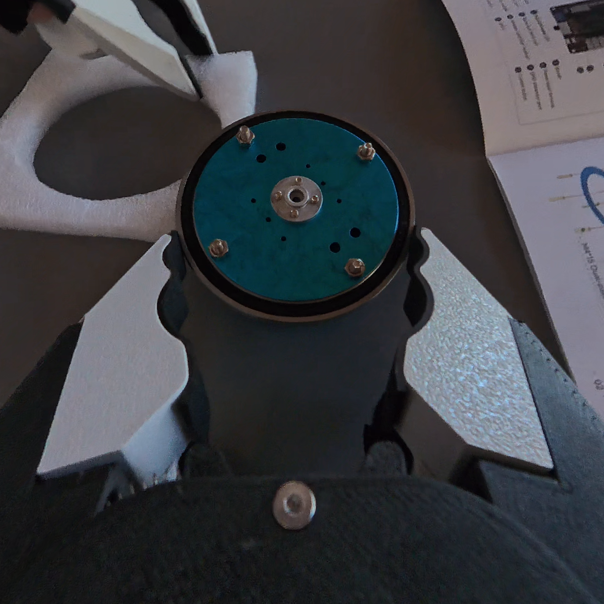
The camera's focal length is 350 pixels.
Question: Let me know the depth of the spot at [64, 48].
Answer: Roughly 169 mm.

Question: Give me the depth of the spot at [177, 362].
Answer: It's 79 mm away.

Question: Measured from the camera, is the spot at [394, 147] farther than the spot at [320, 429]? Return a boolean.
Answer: True

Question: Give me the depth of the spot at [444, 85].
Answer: About 175 mm.

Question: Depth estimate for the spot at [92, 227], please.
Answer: Depth: 168 mm.

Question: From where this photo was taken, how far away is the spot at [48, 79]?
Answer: Close to 194 mm.

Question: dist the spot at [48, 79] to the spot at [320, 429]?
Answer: Straight line: 245 mm.

